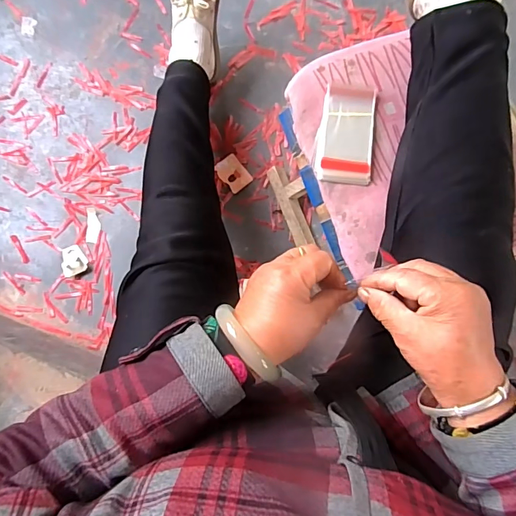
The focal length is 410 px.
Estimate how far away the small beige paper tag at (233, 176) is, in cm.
80.0
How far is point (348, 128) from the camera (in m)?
0.51
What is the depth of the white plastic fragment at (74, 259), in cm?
77.3
